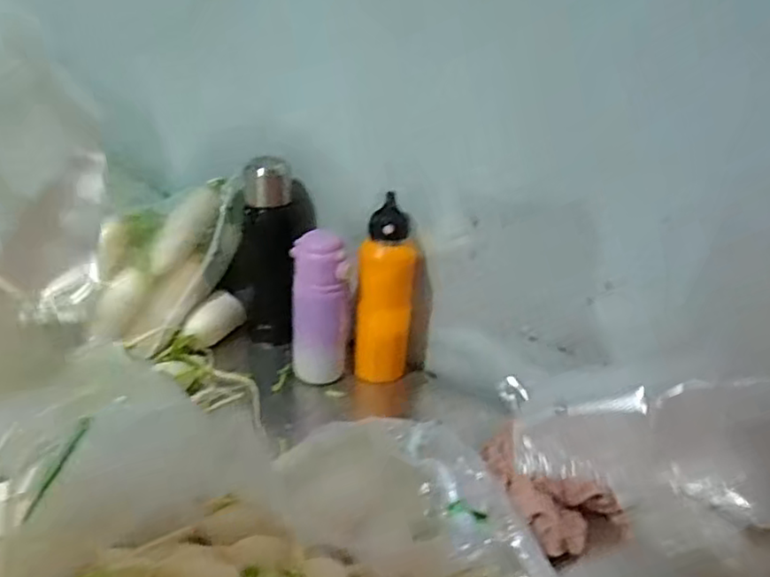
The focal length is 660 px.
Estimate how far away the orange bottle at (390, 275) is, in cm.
89.5
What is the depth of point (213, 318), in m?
0.94
